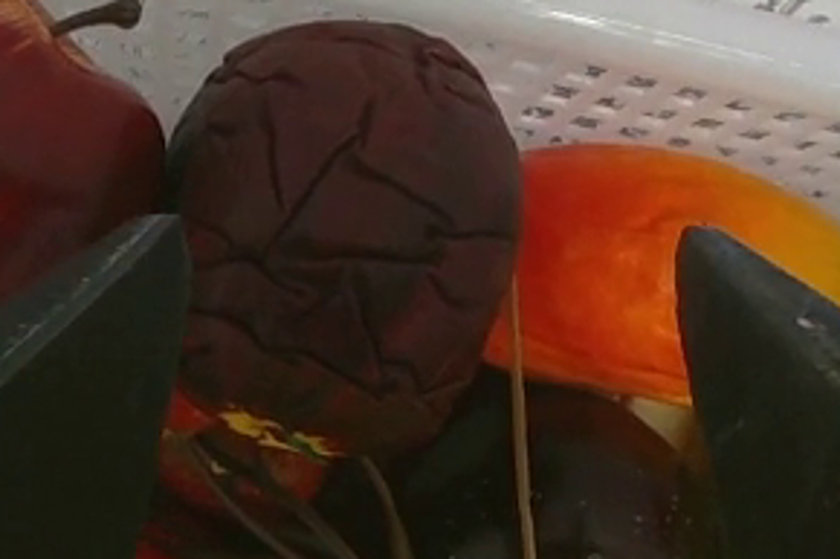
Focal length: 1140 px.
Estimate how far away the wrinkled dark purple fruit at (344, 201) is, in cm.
17.7
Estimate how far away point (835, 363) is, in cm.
9.6
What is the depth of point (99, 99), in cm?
17.2
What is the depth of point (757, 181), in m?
0.23
